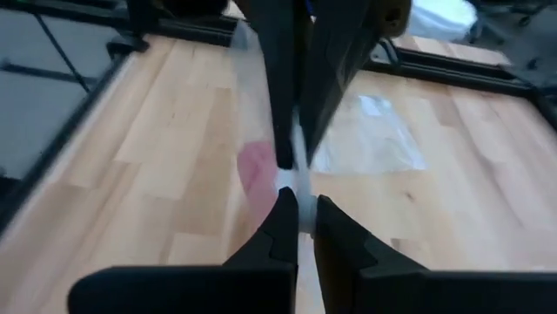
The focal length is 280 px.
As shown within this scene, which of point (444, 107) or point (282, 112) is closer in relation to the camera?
point (282, 112)

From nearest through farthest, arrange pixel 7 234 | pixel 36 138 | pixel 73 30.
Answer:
pixel 7 234 → pixel 36 138 → pixel 73 30

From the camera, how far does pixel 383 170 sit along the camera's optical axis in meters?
0.330

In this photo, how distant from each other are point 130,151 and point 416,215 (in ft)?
1.007

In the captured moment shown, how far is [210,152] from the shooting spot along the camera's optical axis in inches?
11.86

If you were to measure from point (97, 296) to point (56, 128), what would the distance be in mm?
326

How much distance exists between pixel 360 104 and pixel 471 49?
0.307 m

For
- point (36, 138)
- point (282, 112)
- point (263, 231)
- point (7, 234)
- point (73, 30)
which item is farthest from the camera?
point (73, 30)

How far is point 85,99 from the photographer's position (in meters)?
0.312

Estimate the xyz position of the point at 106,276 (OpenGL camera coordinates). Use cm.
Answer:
(-2.1, -1.5, -3.4)

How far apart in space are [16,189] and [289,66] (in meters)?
0.285

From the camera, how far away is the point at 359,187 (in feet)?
1.015

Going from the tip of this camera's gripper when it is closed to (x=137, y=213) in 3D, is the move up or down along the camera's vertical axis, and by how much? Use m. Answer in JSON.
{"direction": "down", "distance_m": 0.031}

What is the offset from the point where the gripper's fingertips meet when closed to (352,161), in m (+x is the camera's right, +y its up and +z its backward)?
(0.073, 0.014, -0.220)

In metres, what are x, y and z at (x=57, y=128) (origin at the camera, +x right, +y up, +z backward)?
(-0.227, 0.030, -0.285)

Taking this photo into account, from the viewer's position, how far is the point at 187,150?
0.298 m

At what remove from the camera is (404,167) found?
13.31 inches

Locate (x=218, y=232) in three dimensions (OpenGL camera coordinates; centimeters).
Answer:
(-5.6, -6.7, -25.3)

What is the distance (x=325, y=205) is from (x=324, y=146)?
0.244m

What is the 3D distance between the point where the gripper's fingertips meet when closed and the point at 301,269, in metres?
0.160

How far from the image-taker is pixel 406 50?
457 millimetres

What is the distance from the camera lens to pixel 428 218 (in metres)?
0.302

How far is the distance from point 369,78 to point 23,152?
0.427 metres

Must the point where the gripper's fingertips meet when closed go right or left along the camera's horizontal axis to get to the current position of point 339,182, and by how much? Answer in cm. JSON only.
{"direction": "right", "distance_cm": 5.5}

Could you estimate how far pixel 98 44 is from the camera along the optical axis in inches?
14.45

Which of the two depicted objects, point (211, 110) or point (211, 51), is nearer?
point (211, 110)

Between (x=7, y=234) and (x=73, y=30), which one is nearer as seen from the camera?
(x=7, y=234)
